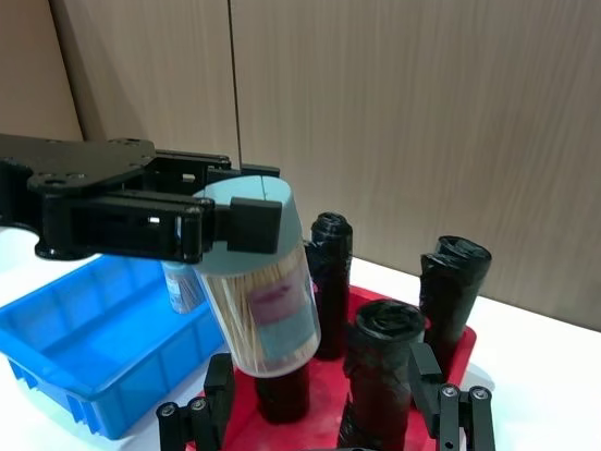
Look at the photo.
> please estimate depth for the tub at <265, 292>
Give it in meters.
Depth: 0.174 m.
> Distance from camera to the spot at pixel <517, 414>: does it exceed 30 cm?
Yes.
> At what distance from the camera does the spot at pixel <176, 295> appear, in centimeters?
51.6 cm.
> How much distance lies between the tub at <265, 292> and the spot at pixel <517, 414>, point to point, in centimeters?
Roughly 35.7 cm.
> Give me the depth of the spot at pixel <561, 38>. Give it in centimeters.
It's roughly 41.2 cm from the lens.
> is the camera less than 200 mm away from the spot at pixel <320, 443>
No.
